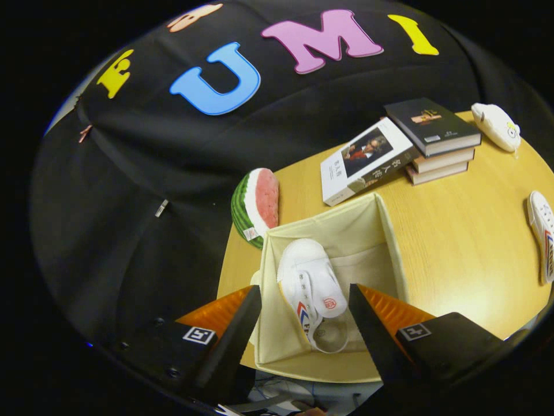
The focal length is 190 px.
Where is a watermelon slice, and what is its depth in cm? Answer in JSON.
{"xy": [253, 204], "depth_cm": 49.9}
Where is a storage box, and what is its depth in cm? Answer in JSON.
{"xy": [351, 229], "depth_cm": 31.4}
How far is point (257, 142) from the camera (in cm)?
69.1
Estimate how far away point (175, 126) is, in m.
0.551
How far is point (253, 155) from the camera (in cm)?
73.4
